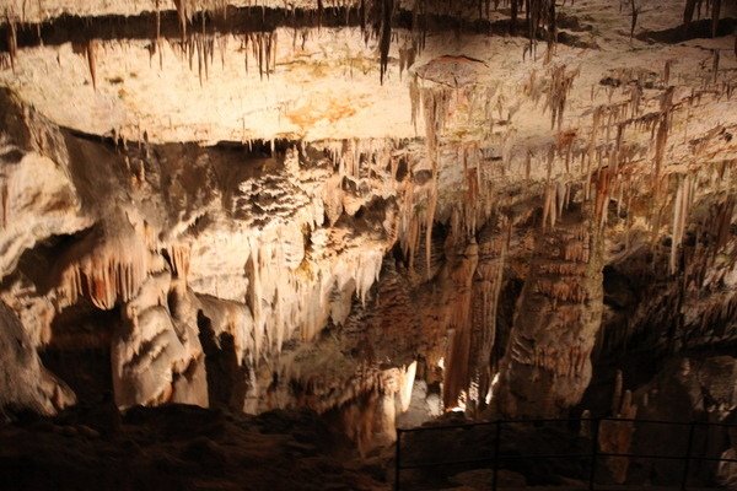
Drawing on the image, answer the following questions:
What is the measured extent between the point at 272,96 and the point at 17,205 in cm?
271

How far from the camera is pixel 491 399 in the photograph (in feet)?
35.9

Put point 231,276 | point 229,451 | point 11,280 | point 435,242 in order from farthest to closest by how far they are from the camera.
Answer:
point 435,242 > point 231,276 > point 11,280 > point 229,451

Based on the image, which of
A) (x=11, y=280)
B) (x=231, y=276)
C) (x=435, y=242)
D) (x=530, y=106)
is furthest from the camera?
(x=435, y=242)

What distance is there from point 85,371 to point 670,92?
7397 mm

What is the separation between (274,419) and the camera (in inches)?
211

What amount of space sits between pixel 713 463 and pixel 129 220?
823cm

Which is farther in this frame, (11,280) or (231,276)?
(231,276)

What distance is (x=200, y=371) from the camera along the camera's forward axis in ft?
23.1

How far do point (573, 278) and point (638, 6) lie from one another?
6.56 meters

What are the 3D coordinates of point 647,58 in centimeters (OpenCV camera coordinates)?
(256, -172, 506)

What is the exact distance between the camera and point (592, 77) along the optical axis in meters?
5.55

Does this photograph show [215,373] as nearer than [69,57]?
No

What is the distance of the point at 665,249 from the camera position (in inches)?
453

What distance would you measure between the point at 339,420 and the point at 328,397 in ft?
1.67

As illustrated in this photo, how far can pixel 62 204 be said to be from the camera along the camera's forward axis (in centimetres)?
570

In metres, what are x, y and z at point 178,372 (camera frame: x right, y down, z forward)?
(-2.33, 1.56, 6.77)

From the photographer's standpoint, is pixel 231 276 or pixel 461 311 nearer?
pixel 231 276

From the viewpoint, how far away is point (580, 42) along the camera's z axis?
4699 mm

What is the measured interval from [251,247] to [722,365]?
7361 mm

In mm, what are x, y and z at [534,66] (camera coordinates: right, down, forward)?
(1571, -1687, 5211)

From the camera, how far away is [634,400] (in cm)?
924

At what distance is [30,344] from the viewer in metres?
4.39
